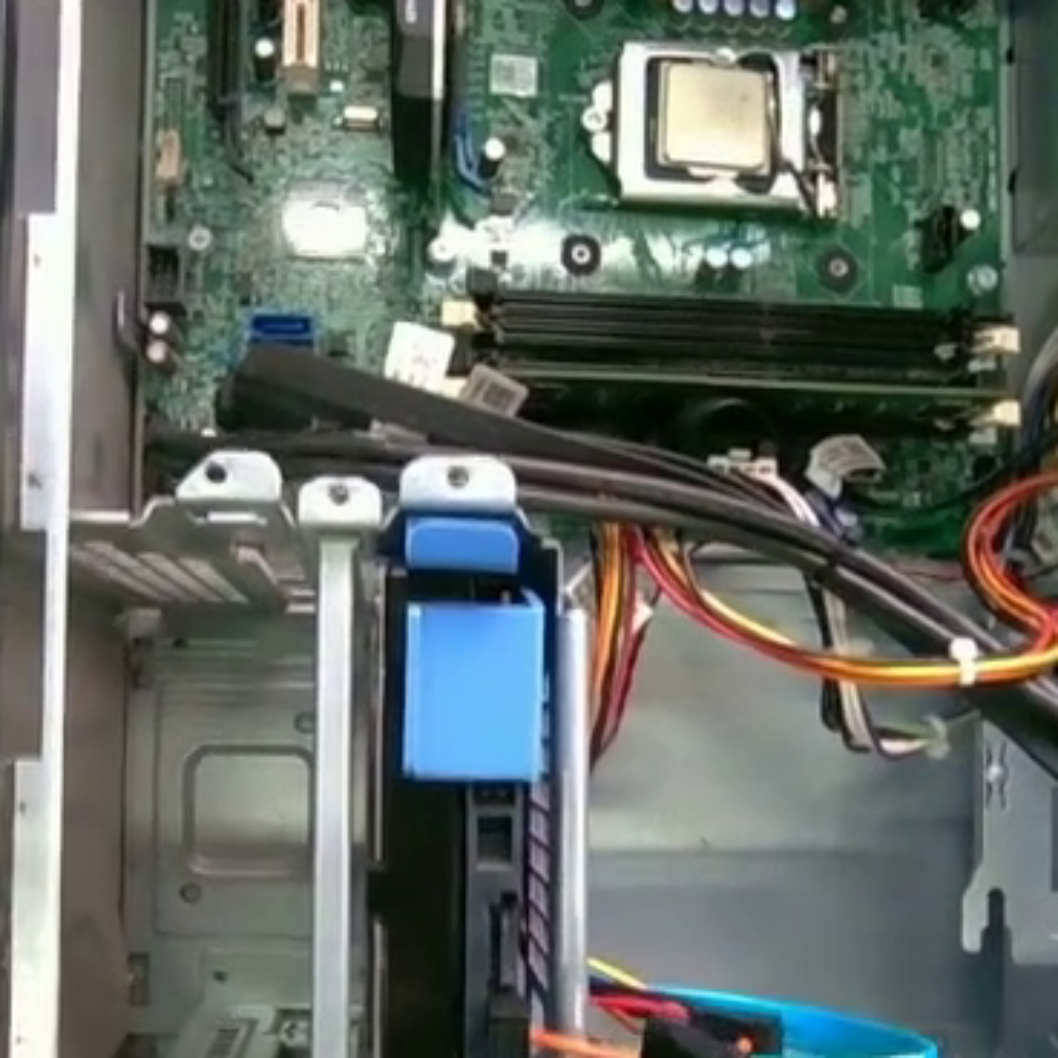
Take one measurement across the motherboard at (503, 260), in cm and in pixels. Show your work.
Real size ≈ 24.4 cm
Edges: (142, 260), (1001, 260)
Size in the image = 1001 − 142 = 859 px
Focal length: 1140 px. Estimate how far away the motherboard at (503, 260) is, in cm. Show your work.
Depth = focal length × real size ÷ size in the image = 1140 × 24.4 ÷ 859 = 32.4 cm
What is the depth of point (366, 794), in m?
0.176
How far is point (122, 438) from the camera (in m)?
0.281
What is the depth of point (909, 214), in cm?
32.7
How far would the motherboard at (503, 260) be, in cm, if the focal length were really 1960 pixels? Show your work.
Depth = focal length × real size ÷ size in the image = 1960 × 24.4 ÷ 859 = 55.7 cm
